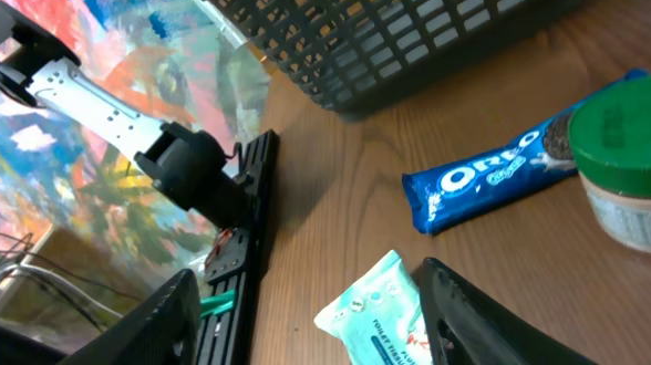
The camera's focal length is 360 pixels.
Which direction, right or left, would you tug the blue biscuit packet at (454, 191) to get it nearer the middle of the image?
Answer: left
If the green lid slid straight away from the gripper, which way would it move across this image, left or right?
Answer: right
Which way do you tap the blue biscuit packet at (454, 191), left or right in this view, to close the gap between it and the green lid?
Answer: right
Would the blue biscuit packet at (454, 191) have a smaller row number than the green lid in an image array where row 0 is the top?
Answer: no
